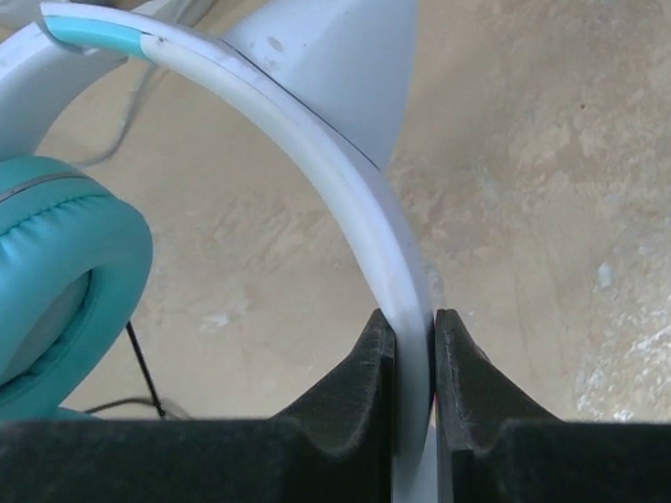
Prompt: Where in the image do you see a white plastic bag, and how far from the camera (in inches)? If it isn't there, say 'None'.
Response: None

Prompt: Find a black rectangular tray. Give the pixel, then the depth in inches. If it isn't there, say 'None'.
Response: None

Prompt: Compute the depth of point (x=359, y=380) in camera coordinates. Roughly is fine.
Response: about 4 inches

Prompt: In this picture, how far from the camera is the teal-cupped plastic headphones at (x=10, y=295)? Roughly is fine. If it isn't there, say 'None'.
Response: about 5 inches

